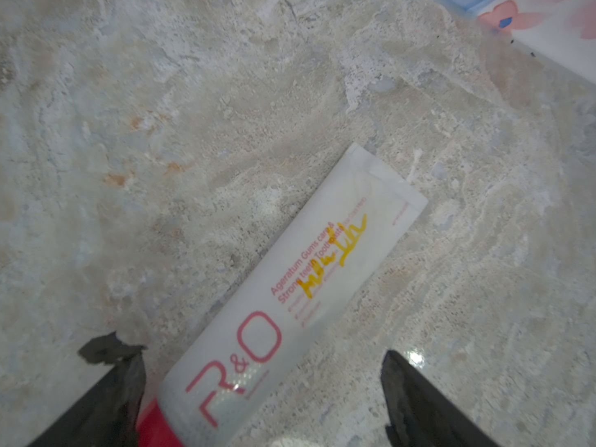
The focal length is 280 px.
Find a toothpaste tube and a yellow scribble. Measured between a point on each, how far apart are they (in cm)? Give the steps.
Toothpaste tube: pixel (294, 295), depth ≈ 12.6 cm
Yellow scribble: pixel (337, 253), depth ≈ 14.0 cm
Difference across the image ≈ 2.8 cm
Depth difference = 14.0 − 12.6 = 1.4 cm
Straight-line distance = √(difference across the image² + depth difference²) = √(2.8² + 1.4²) = 3.1 cm
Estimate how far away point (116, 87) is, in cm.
13.4
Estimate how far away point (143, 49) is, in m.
0.14
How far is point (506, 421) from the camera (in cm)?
14.2
